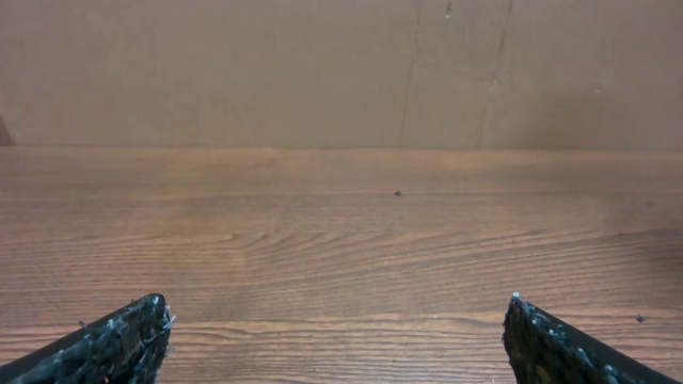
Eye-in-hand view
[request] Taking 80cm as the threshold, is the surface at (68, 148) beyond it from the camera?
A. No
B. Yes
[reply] A.
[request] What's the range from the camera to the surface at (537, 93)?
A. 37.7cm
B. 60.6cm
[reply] B.
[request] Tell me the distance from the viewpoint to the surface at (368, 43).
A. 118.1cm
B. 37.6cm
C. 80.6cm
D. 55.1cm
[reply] D.
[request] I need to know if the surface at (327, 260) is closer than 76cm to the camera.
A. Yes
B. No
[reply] A.
